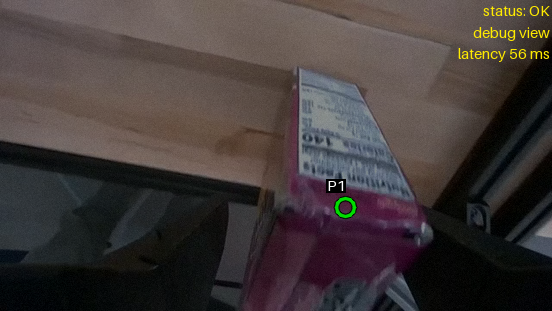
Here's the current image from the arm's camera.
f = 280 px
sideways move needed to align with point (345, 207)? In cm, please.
right: 0.5 cm
